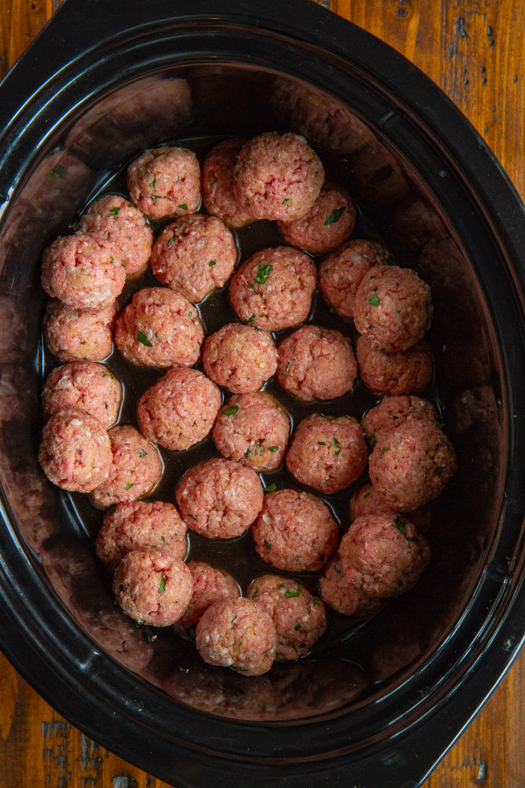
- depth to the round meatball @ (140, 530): 38.2 centimetres
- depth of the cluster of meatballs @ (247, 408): 39.2 centimetres
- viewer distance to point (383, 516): 37.5 centimetres
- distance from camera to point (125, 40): 32.6 centimetres
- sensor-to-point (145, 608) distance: 36.0 centimetres
